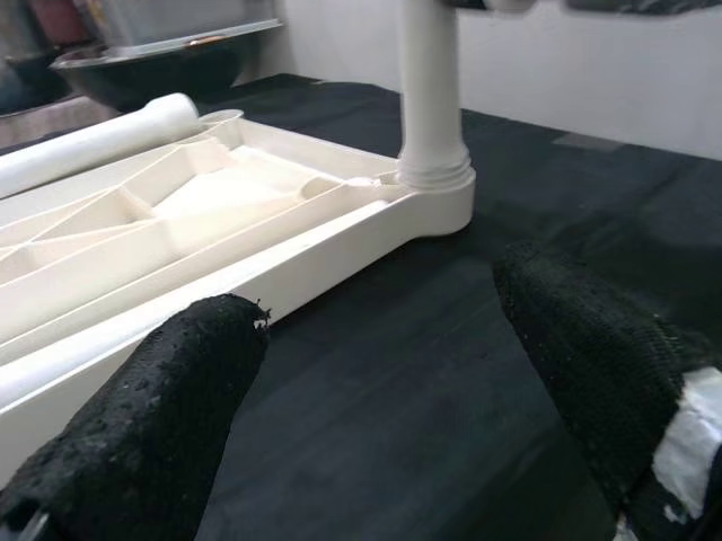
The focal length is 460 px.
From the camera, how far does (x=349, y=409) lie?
0.628 ft

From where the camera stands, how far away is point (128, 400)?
6.0 centimetres

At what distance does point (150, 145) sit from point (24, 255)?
0.16 m

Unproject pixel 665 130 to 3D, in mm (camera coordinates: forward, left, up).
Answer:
(383, -254, 118)

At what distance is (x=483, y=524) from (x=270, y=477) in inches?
3.05

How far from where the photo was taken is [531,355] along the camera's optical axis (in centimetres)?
8.7

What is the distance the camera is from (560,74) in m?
0.44

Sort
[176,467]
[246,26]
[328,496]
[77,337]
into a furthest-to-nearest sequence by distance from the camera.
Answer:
[246,26], [77,337], [328,496], [176,467]

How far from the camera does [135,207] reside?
33.6 cm

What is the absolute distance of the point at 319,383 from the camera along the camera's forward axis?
0.672 ft

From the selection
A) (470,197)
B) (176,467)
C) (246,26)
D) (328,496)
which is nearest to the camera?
(176,467)

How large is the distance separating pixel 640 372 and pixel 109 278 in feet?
0.84

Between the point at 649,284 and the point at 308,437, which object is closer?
the point at 308,437

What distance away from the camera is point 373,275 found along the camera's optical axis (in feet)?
0.85

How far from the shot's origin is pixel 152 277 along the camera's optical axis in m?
0.23

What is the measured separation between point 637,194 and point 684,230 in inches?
1.84

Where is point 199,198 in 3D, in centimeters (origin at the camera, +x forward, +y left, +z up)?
(37.1, 13.3, 5.8)

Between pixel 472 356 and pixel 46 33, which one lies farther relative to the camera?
pixel 46 33

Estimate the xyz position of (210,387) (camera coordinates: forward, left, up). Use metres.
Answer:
(0.074, 0.025, -0.019)

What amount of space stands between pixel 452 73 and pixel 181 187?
0.838ft

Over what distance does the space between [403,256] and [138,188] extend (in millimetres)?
228

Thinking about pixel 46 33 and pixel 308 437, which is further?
pixel 46 33

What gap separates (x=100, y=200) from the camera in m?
0.33
